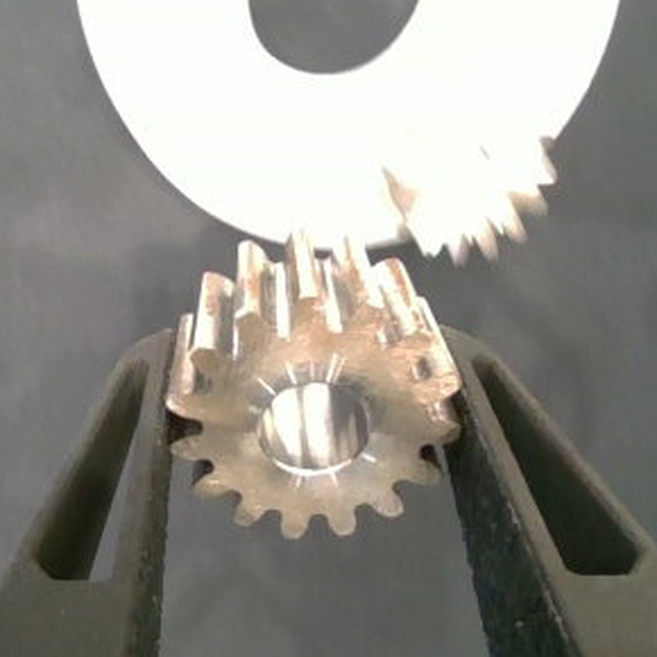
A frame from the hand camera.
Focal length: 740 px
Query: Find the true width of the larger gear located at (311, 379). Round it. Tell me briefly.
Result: The true width of the larger gear located at (311, 379) is 4 centimeters.
